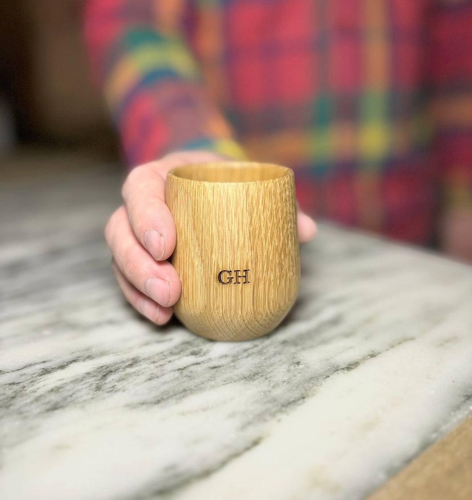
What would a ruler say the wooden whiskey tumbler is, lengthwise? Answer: 0.098 m
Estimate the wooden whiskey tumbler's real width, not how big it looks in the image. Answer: 0.068 m
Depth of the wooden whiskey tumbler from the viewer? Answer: 0.414 m
